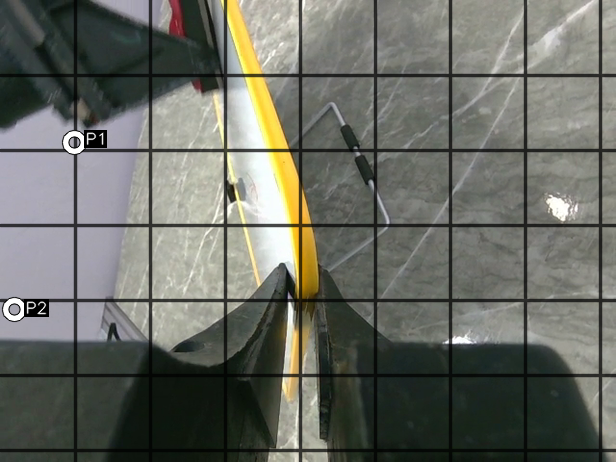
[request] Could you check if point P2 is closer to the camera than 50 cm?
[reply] no
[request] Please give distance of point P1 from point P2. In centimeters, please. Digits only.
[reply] 33.5
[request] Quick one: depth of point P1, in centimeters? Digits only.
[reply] 71.5
